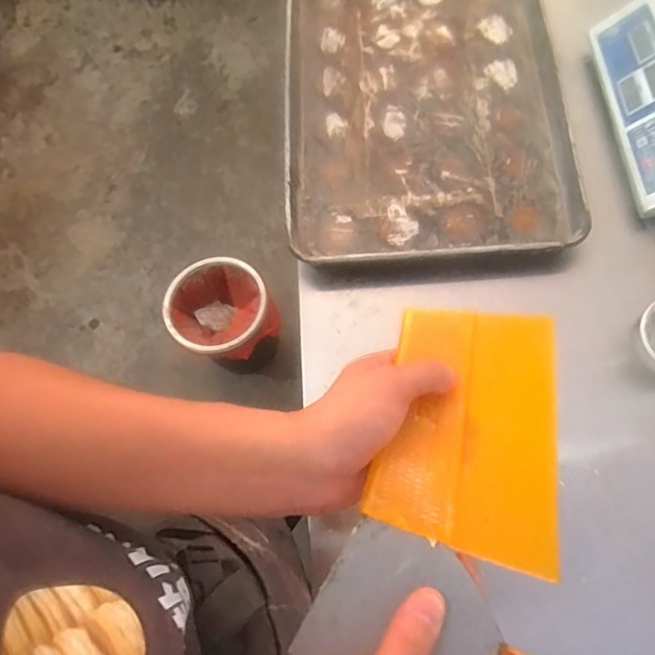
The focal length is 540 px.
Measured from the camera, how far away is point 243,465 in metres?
0.317

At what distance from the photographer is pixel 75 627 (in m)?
0.298

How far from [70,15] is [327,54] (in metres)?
1.870

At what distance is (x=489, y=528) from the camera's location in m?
0.295

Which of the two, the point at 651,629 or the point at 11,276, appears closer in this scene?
the point at 651,629

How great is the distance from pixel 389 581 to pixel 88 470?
19.1 centimetres

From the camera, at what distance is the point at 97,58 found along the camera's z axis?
2.179 meters

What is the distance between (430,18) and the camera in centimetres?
91.3

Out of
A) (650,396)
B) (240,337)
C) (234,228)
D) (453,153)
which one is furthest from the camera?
(234,228)

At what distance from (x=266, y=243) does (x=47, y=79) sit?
3.791ft

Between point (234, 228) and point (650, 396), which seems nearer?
point (650, 396)

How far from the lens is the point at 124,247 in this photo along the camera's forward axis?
71.00 inches

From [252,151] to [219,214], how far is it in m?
0.260

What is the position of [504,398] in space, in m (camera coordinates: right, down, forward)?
(0.120, 0.048, 0.353)

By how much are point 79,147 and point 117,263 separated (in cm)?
55.4

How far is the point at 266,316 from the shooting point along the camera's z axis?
53.45 inches

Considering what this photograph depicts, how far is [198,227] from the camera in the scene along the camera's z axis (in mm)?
1799

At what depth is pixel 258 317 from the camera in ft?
4.387

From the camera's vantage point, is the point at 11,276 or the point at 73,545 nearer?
the point at 73,545

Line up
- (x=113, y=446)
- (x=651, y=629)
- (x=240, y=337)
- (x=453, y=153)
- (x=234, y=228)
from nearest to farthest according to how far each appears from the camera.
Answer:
(x=113, y=446)
(x=651, y=629)
(x=453, y=153)
(x=240, y=337)
(x=234, y=228)

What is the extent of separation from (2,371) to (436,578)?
11.57 inches

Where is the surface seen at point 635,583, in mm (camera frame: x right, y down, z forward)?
(347, 288, 571)

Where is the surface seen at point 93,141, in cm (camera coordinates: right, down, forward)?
(-83.4, -66.4, 203.7)
